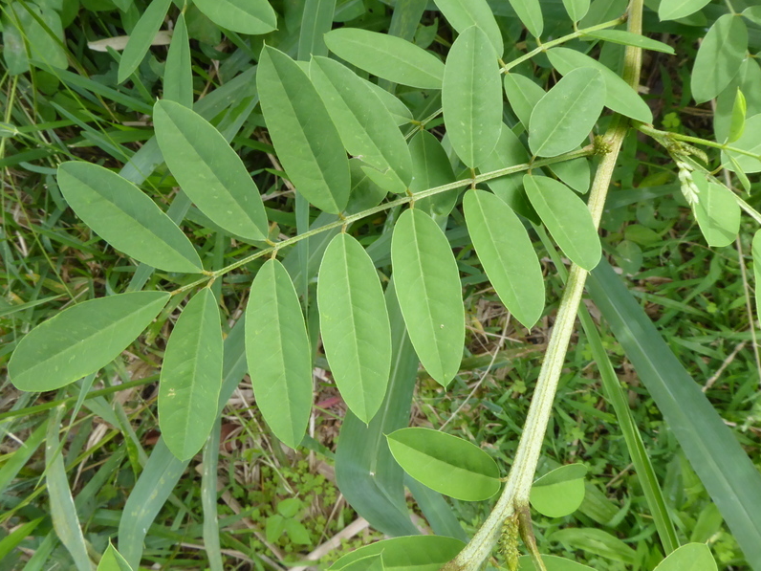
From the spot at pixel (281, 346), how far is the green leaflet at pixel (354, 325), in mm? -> 16 mm
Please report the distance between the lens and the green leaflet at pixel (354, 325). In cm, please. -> I'd estimate 14.4 cm.
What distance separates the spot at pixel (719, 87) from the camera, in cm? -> The spot at pixel (719, 87) sits about 19.3 cm away.
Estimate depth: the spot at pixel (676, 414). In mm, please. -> 189 mm from the camera.
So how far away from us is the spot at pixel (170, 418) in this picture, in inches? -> Maybe 5.6 in.
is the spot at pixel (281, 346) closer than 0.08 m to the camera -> Nope.
